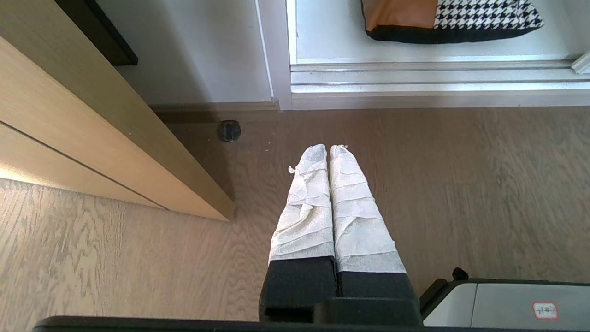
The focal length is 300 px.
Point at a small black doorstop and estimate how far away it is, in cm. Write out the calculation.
Pixel: (229, 131)
Edge pixels: (217, 131), (241, 131)
Apparent size = 241 - 217 = 24 px
Actual size: about 6.3 cm
Distance from the camera = focal length * actual size / apparent size = 300 * 6.3 / 24 = 78.8 cm
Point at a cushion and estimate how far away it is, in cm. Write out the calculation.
Pixel: (447, 20)
Edge pixels: (364, 22), (544, 22)
Apparent size = 544 - 364 = 180 px
Actual size: about 41.1 cm
Distance from the camera = focal length * actual size / apparent size = 300 * 41.1 / 180 = 68.5 cm
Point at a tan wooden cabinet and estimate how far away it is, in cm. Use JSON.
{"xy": [92, 139], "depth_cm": 31.1}
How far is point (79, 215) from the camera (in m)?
0.737
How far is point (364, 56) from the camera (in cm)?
80.8
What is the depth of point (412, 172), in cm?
77.1
